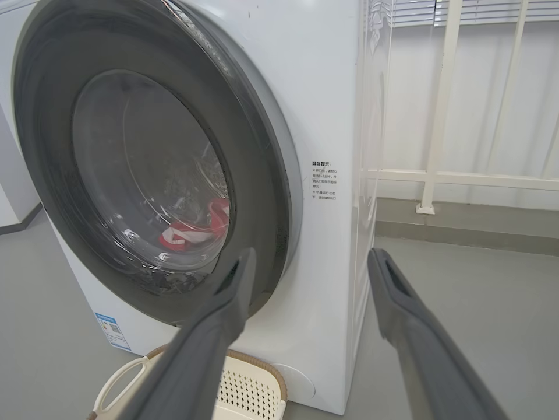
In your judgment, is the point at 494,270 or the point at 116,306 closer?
the point at 116,306

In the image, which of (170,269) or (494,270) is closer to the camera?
(170,269)

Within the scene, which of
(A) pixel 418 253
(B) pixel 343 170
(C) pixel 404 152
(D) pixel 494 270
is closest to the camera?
(B) pixel 343 170

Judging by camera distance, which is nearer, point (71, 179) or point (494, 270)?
point (71, 179)

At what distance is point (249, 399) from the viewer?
1.814 feet

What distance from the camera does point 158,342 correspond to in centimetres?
64.7

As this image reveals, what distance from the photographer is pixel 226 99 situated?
0.302 meters

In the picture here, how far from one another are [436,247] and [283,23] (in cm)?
109.1

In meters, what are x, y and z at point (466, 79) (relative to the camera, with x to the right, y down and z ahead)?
(0.765, -0.538, 1.128)

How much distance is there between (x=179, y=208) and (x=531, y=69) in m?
1.351

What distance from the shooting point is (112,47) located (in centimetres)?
35.4

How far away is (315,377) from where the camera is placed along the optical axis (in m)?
0.495

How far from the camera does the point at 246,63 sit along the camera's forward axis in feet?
1.028

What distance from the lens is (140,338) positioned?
66.9 centimetres

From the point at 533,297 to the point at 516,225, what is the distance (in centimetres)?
38.8

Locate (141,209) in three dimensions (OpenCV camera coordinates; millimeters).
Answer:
(-281, 1, 602)

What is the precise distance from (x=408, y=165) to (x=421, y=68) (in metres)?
0.404

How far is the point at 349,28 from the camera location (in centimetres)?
28.1

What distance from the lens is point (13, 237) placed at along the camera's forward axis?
5.230 ft

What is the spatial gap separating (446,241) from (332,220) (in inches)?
39.37

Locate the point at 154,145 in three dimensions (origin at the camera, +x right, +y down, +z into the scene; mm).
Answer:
(-223, -114, 537)

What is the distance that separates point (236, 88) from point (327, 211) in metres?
0.174

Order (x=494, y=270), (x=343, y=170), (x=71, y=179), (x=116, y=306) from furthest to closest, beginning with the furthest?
(x=494, y=270)
(x=116, y=306)
(x=71, y=179)
(x=343, y=170)
